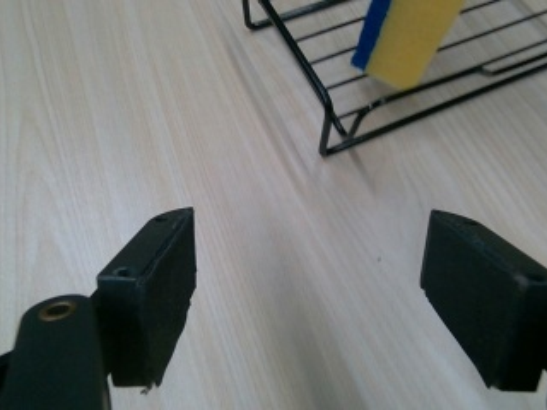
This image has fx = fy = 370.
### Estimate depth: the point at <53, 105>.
8.9 inches

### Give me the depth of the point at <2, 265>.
7.3 inches

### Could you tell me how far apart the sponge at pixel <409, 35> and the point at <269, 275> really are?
5.1 inches

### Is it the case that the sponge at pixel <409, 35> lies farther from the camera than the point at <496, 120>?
No

